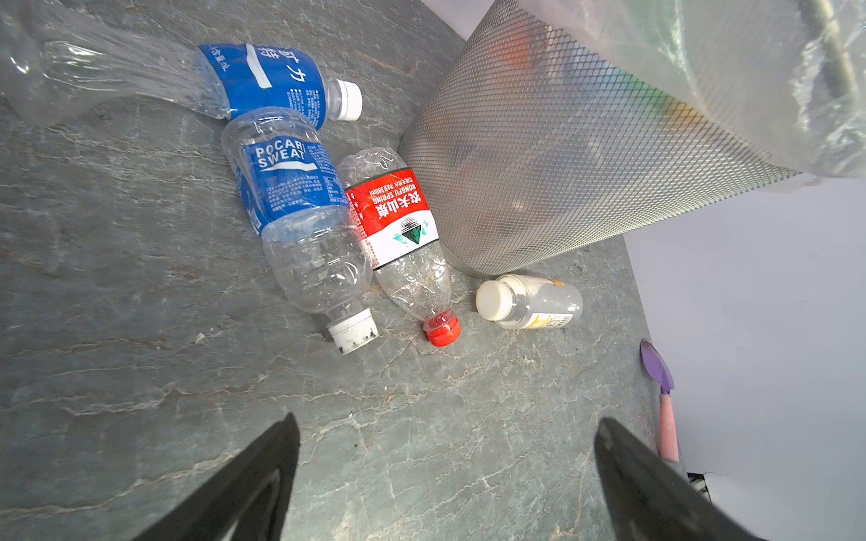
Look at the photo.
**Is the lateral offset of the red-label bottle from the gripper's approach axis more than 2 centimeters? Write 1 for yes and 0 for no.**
1

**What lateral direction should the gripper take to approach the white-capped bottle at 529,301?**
Right.

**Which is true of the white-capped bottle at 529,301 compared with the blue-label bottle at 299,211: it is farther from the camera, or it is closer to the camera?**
Farther.

